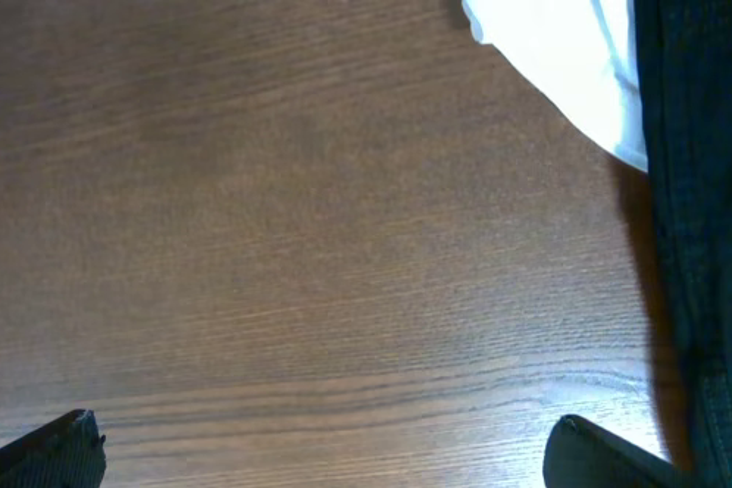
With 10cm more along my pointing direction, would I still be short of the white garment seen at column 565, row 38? Yes
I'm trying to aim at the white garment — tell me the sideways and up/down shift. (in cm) Right: 11.5cm, then up: 7.5cm
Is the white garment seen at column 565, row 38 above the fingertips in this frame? Yes
